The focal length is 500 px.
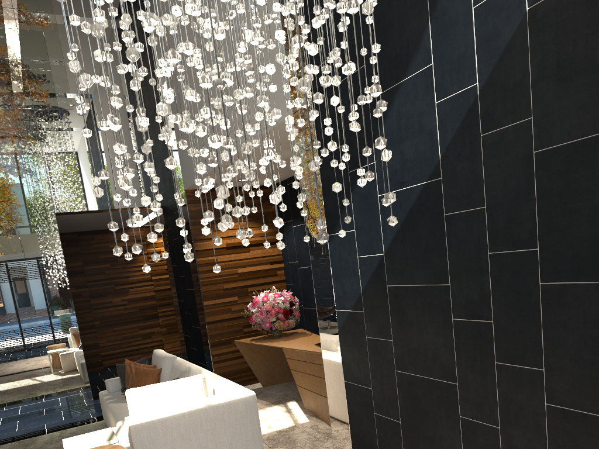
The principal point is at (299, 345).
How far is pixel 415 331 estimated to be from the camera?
305 cm

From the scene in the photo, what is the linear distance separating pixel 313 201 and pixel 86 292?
7750 millimetres

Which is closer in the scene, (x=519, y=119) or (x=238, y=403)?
(x=519, y=119)

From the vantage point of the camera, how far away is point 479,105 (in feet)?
7.68

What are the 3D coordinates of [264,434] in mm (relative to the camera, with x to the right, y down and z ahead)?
(-362, 906, 5163)

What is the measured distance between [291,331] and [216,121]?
4669mm

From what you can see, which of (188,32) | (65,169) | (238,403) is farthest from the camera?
(65,169)

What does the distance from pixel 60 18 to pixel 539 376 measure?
7.98 meters

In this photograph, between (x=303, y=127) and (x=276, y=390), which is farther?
(x=276, y=390)

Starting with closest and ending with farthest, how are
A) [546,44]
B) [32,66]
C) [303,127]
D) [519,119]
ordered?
1. [546,44]
2. [519,119]
3. [303,127]
4. [32,66]

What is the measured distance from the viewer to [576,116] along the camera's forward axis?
1.95 meters

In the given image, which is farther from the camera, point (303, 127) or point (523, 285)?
point (303, 127)

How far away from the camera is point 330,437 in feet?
15.8

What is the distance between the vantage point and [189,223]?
6.75 meters

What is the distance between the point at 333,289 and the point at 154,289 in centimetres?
778

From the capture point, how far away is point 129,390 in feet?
13.1

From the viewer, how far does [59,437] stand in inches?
236

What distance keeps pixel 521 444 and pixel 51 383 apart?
6.81m

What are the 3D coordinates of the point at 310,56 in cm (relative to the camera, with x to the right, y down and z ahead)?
(7, -200, 348)

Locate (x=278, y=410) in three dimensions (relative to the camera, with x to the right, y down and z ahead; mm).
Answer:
(-243, 763, 5907)

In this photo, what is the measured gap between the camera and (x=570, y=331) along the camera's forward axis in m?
2.15

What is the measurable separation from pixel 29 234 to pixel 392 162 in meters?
5.15

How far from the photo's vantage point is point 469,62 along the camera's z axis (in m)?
2.34
